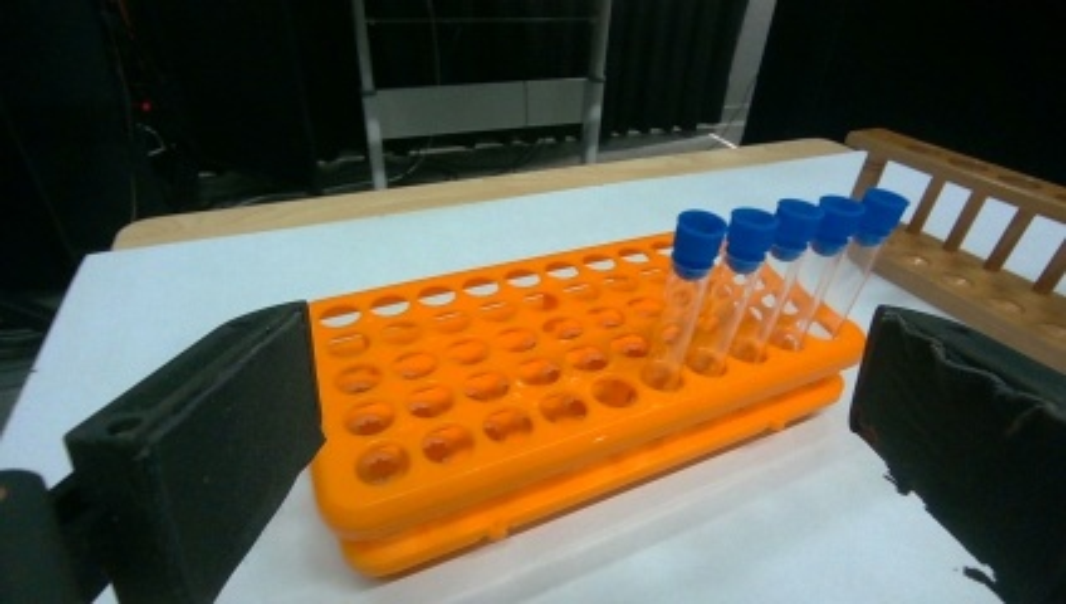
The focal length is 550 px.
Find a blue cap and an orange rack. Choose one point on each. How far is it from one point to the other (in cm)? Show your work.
Blue cap: pixel (700, 227), depth: about 18.5 cm
Orange rack: pixel (494, 419), depth: about 20.2 cm
Offset across the image: about 9.8 cm
Depth offset = 20.2 - 18.5 = 1.7 cm
Straight-line distance = sqrt(offset across the image^2 + depth offset^2) = sqrt(9.8^2 + 1.7^2) = 9.9 cm
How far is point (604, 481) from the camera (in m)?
0.21
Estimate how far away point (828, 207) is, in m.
0.20
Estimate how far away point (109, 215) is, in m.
1.21
